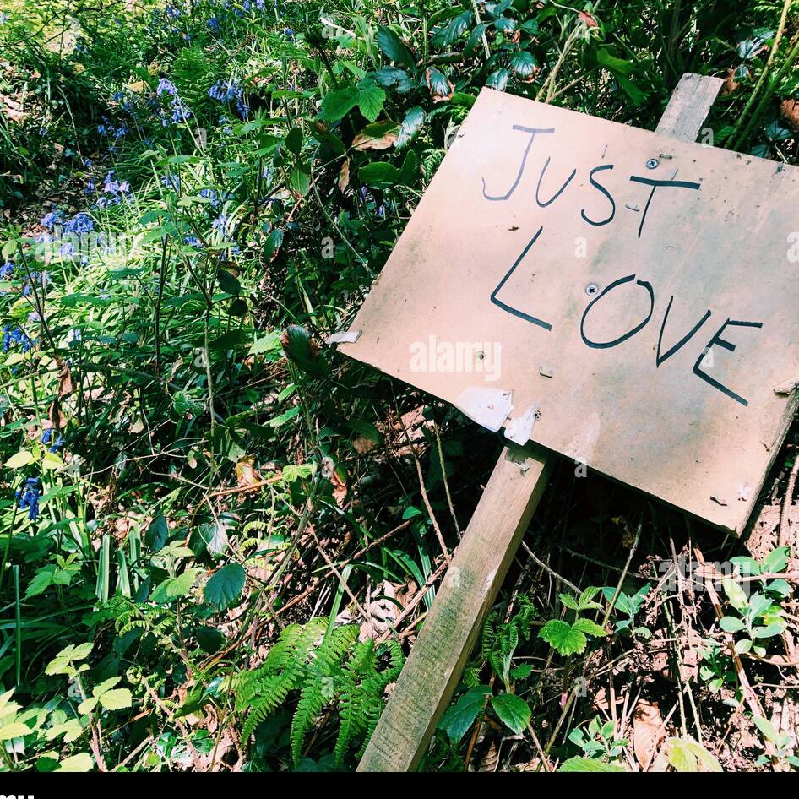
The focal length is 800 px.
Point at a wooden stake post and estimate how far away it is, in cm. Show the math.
Pixel: (489, 546)
Opposite edges: (374, 771), (703, 79)
Apparent size = √((703 - 374)² + (771 - 79)²) = 766 px
Actual size ≈ 85.0 cm
Depth = focal length × actual size / apparent size = 800 × 85.0 / 766 = 88.8 cm
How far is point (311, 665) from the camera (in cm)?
99.7
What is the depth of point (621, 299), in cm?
91.9
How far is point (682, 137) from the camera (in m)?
0.99
